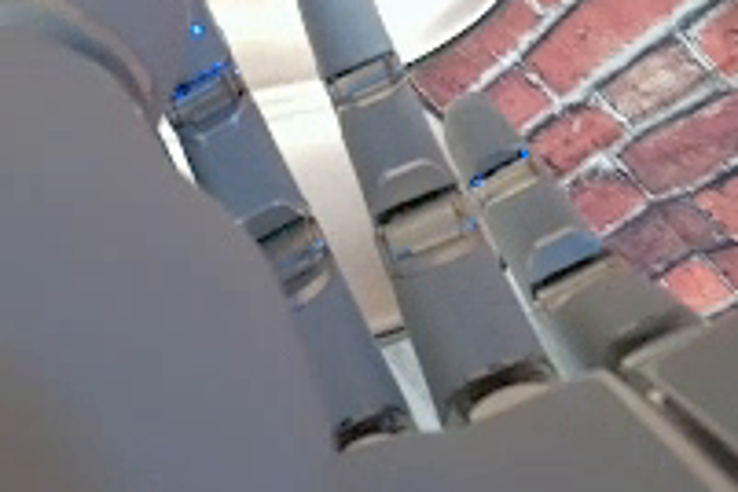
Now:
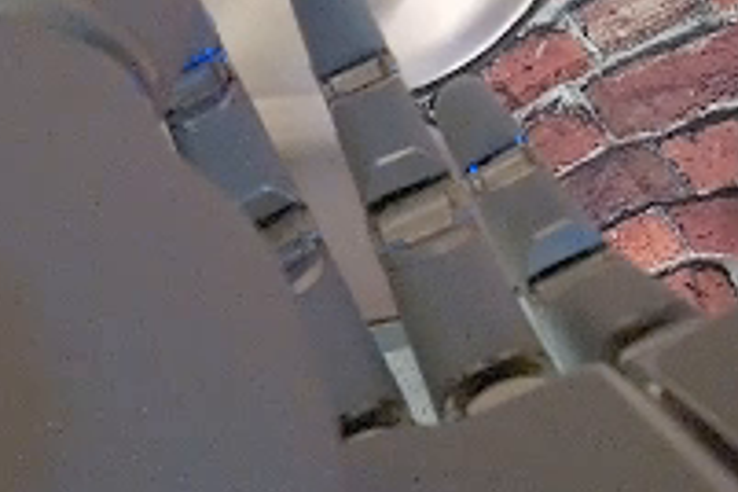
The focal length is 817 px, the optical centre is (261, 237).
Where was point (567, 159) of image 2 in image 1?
[612, 218]
